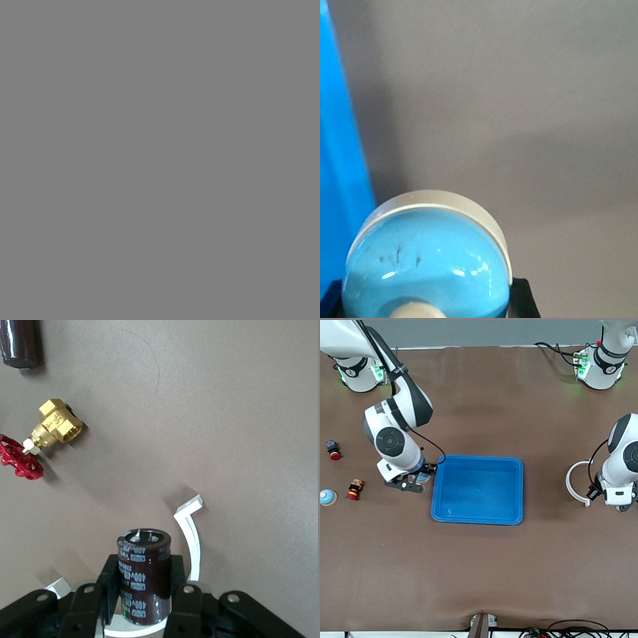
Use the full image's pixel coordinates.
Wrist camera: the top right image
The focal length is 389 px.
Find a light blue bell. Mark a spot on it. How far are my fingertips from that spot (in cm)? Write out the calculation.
Where the fingertips would meet: at (428, 295), depth ≈ 16.4 cm
Light blue bell: at (425, 285), depth ≈ 12.0 cm
Ahead = object depth - fingertip depth = 12.0 - 16.4 = -4.4 cm
Right of the fingertips ≈ 0.2 cm
Down from the fingertips ≈ -1.9 cm
Straight-line distance = √(ahead² + right² + down²) = √((-4.4)² + 0.2² + (-1.9)²) = 4.8 cm
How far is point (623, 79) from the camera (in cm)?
23.4
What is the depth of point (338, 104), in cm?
19.6
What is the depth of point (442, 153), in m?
0.241
